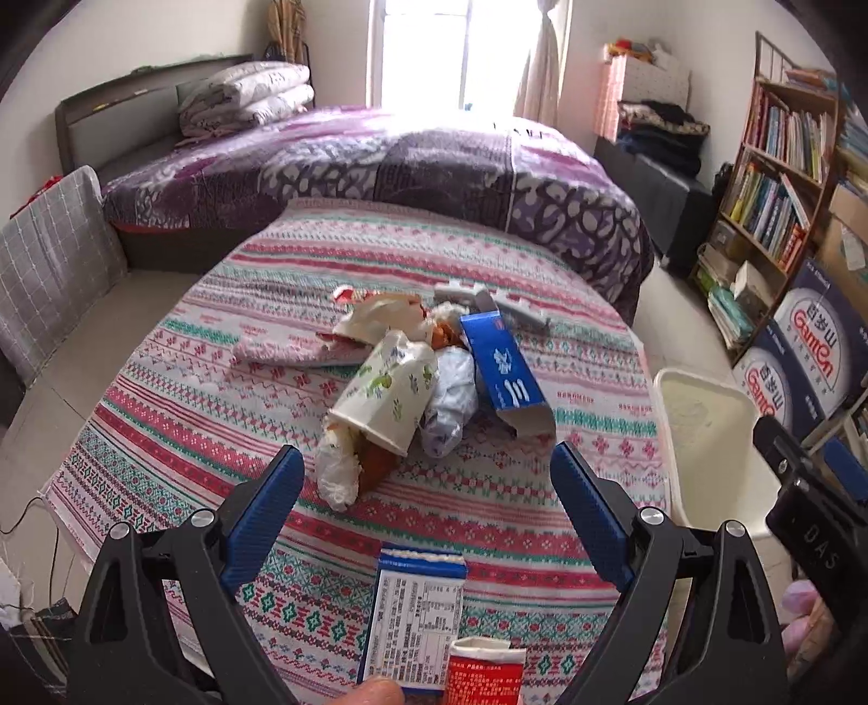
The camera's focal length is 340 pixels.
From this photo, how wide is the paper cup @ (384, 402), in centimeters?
about 5.7 cm
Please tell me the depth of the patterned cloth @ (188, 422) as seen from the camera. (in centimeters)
about 25.5 cm
